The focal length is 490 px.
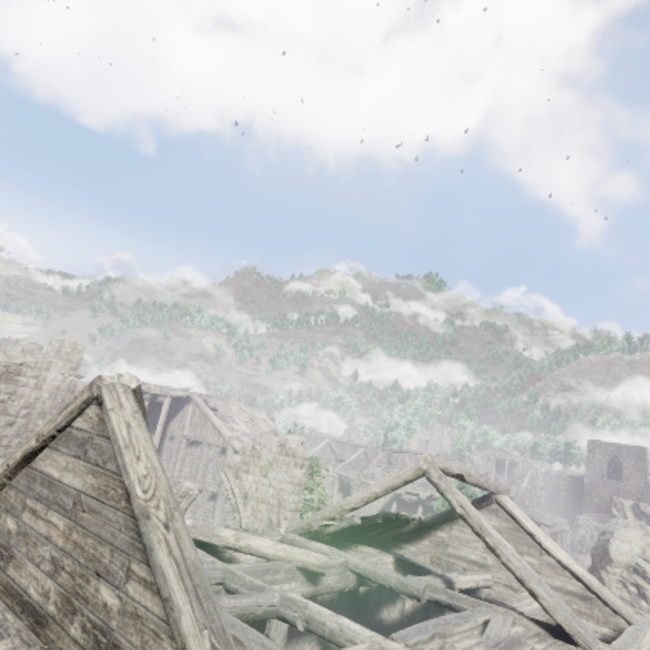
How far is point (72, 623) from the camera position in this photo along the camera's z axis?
5.35 metres

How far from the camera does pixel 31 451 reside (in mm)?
7136

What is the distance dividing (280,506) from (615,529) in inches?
753

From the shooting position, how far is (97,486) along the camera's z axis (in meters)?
5.86

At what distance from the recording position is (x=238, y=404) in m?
39.2

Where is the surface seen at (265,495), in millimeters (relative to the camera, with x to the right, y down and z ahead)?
(-2163, 6272, 17597)

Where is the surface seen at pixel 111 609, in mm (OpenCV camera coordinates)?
(-2203, 2963, 4991)

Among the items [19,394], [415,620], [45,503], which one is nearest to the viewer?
[45,503]

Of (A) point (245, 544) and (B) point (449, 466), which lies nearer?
(A) point (245, 544)

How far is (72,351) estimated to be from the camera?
82.1 ft

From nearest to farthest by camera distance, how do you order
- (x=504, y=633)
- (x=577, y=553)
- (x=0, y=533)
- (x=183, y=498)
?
(x=0, y=533) → (x=504, y=633) → (x=183, y=498) → (x=577, y=553)

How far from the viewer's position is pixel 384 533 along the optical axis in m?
17.2

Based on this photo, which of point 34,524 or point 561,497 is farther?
point 561,497

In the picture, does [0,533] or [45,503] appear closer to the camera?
[45,503]

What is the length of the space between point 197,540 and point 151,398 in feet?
81.1

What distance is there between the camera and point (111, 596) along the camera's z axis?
199 inches

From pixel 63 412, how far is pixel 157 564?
3.14 m

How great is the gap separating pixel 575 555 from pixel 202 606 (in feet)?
154

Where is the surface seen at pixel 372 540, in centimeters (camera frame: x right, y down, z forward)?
(172, 787, 1749)

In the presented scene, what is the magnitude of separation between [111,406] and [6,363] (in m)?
20.7

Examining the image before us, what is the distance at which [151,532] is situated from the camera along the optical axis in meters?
4.89

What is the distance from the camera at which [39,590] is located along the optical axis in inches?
237

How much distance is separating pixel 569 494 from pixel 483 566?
5181cm
